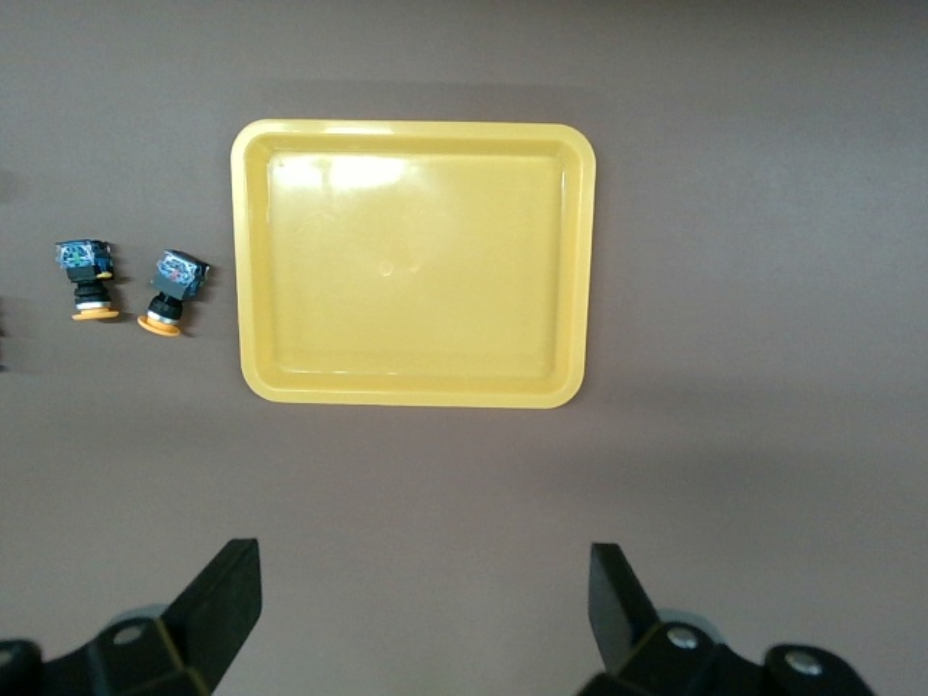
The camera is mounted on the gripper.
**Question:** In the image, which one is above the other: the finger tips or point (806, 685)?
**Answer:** The finger tips appear above point (806, 685) in the image.

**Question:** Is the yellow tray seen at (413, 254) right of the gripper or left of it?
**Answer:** left

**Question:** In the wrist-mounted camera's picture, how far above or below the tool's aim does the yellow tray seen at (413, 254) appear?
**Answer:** 108 millimetres up relative to the gripper axis.

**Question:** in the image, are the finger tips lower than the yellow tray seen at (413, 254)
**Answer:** Yes.

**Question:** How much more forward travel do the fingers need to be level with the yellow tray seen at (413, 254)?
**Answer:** It's 405 millimetres.

